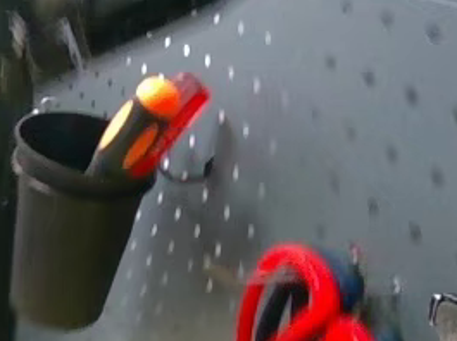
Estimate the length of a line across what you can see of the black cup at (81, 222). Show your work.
True span ≈ 13.4 cm
Endpoints: (80, 326), (83, 114)
Apparent span = √((83 − 80)² + (326 − 114)²) = 212 px
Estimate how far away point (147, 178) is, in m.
0.370
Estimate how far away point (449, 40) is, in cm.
24.6
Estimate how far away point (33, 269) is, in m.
0.398
